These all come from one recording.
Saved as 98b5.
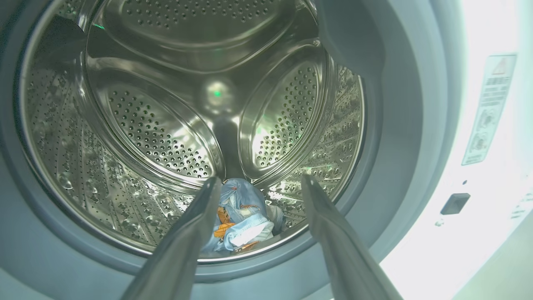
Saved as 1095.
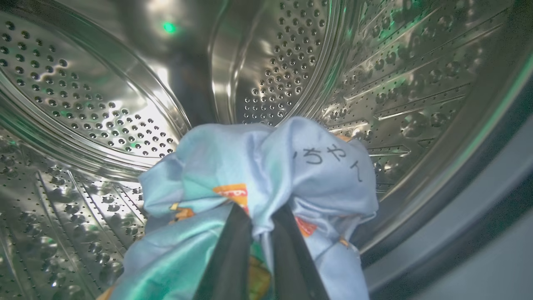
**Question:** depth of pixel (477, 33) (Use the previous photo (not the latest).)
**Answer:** 7.8 centimetres

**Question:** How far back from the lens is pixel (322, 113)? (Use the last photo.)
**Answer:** 32.9 centimetres

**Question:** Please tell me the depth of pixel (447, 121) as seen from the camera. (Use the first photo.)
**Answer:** 9.7 centimetres

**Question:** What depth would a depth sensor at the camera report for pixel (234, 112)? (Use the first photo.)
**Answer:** 35.4 centimetres

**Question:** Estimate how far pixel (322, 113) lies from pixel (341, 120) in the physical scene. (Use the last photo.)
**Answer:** 3.7 centimetres

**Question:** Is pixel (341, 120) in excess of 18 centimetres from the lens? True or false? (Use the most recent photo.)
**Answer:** true

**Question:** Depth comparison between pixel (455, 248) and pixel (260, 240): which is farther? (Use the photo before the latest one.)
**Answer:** pixel (260, 240)

